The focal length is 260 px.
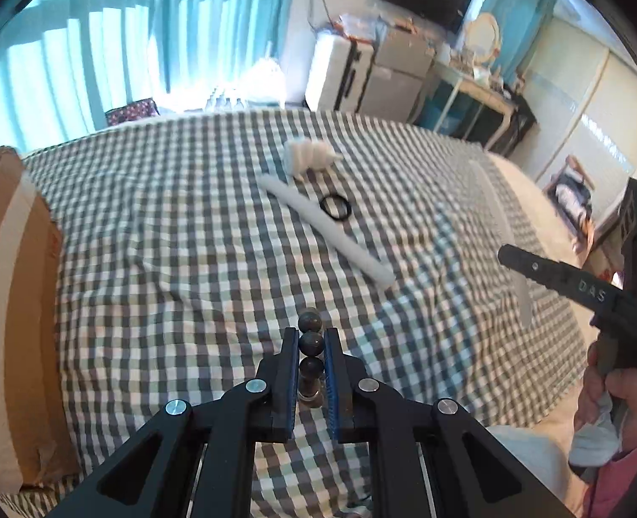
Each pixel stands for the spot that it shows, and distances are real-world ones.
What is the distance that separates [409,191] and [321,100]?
137.6 cm

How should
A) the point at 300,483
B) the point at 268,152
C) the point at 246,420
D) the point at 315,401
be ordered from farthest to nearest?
the point at 268,152
the point at 300,483
the point at 315,401
the point at 246,420

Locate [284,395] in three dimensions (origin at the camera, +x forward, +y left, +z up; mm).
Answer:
(72, 10, -42)

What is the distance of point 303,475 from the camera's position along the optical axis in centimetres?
14.6

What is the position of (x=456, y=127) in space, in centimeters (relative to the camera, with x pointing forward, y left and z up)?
(176.7, -117.1, 111.5)

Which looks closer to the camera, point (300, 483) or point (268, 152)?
point (300, 483)

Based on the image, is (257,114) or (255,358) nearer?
(255,358)

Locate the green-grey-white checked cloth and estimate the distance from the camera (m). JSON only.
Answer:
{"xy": [183, 250], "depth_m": 0.227}

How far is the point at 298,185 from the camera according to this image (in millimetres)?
305

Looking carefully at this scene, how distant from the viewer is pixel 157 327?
184 millimetres

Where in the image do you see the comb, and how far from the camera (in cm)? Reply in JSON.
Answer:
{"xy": [494, 216], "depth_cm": 38.1}

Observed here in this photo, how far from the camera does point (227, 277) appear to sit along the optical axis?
0.743 feet

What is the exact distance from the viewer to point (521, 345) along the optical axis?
25.7cm

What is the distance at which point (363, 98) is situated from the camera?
142.1cm

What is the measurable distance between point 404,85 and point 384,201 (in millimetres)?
1559

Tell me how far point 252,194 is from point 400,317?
20.7 cm

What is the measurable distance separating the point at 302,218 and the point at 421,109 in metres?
2.124

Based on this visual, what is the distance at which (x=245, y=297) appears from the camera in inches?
8.69

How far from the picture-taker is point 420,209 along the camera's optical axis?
330 millimetres
